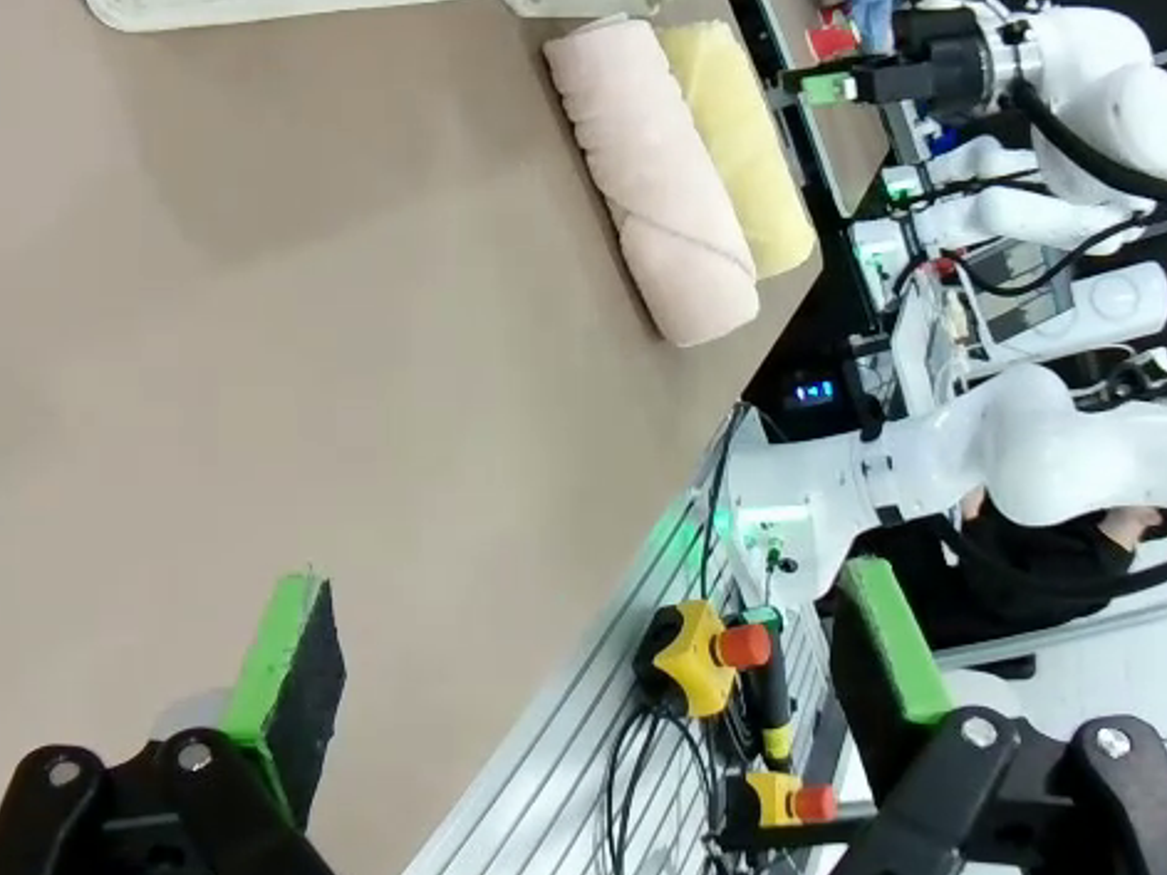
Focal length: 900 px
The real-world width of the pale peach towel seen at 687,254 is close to 7.1 centimetres.
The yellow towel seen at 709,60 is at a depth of 67.2 centimetres.
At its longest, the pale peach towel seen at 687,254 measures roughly 20.9 centimetres.
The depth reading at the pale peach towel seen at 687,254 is 55.3 centimetres.
